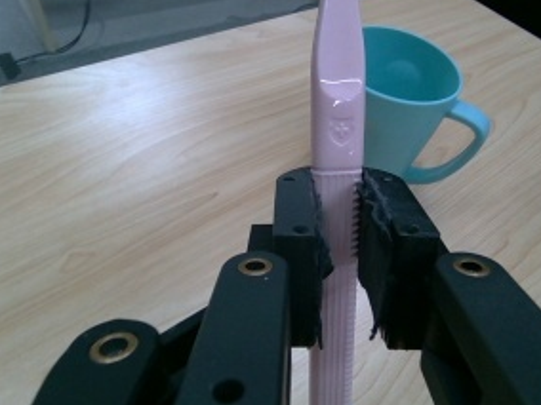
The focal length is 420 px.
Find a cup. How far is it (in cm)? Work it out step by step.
Pixel: (414, 82)
Endpoints: (427, 40), (427, 181)
Apparent size = 181 - 40 = 141 px
Real size ≈ 10.1 cm
Depth = focal length * real size / apparent size = 420 * 10.1 / 141 = 30.1 cm
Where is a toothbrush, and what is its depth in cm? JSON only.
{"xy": [343, 151], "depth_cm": 9.6}
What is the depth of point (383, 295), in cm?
8.2
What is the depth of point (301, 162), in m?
0.337
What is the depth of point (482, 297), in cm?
6.5
